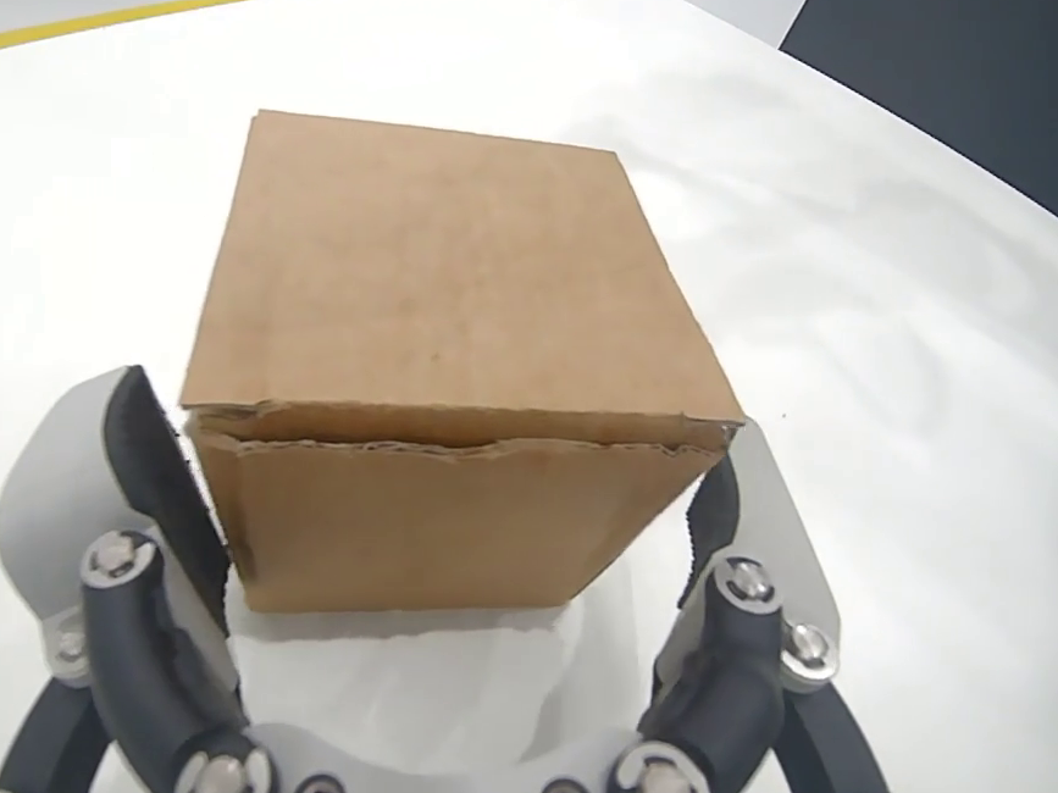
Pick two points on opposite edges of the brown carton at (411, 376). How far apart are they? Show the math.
Physical span ≈ 8.4 cm
Endpoints: (192, 352), (744, 414)
Span in pixels = √((744 − 192)² + (414 − 352)²) = 555 px
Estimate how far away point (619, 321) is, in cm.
10.3
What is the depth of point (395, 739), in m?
0.131
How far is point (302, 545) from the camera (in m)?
0.112
